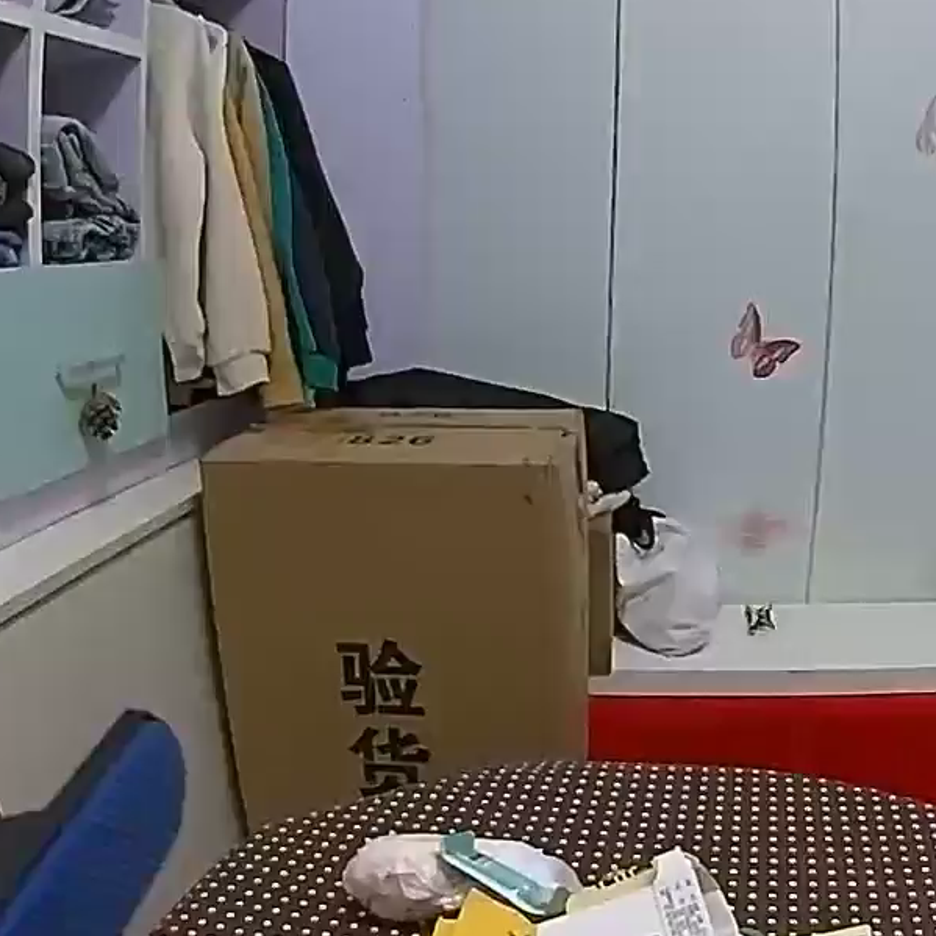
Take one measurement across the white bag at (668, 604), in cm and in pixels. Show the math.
Real size ~ 24.2 cm
Edge pixels: (668, 518), (668, 655)
Size in pixels = 655 - 518 = 137 px
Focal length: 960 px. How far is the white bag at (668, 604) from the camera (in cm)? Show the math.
Distance = focal length * real size / size in pixels = 960 * 24.2 / 137 = 169.6 cm
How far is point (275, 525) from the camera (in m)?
1.089
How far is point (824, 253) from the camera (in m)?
1.676
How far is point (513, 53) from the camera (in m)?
1.648
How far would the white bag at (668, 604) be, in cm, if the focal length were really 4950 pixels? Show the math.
Distance = focal length * real size / size in pixels = 4950 * 24.2 / 137 = 874.4 cm
